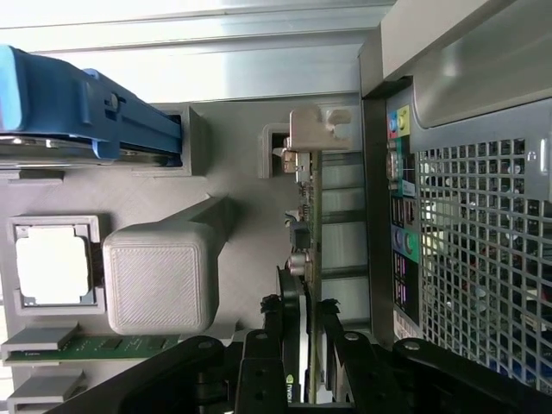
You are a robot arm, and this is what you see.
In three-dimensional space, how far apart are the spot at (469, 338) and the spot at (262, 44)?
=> Just about 8.0 inches.
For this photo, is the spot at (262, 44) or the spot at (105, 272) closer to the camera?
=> The spot at (105, 272) is closest.
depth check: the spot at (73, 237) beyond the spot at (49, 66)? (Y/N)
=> Y
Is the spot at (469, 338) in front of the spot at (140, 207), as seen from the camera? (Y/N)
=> Y
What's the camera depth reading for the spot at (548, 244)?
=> Around 3.8 inches.
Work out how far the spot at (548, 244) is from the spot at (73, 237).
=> Somewhere around 9.3 inches.
